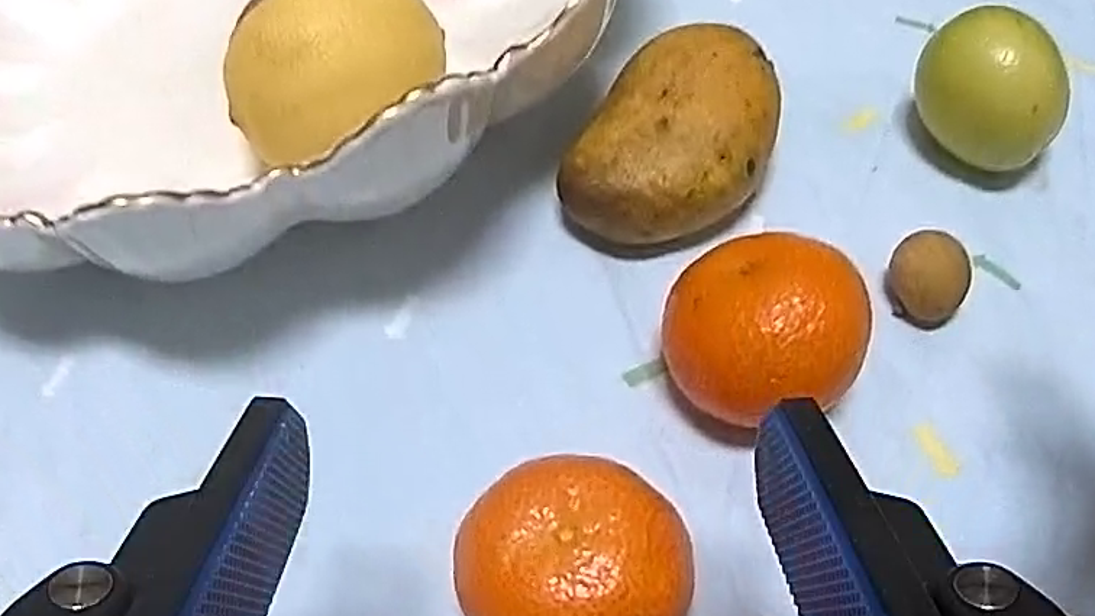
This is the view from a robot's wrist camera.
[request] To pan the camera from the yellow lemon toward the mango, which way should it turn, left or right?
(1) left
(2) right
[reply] 2
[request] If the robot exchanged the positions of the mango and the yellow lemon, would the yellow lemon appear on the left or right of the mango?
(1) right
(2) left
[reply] 1
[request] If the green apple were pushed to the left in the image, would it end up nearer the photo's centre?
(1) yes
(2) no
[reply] 1
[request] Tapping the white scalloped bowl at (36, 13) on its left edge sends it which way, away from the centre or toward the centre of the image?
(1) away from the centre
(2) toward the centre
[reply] 2
